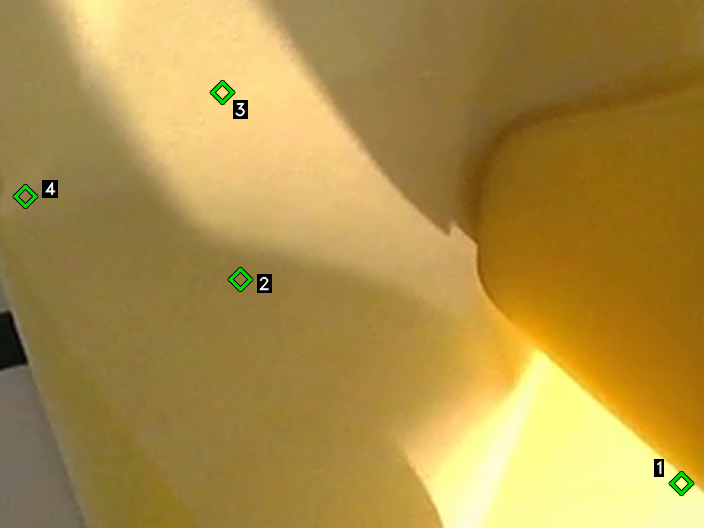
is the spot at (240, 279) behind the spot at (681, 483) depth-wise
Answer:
No
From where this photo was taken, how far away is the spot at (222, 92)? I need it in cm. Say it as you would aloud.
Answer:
Eight centimetres
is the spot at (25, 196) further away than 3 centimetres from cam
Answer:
Yes
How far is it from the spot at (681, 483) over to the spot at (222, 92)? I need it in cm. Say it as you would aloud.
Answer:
Seven centimetres
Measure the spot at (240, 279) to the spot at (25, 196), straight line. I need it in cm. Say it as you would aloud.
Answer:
Two centimetres
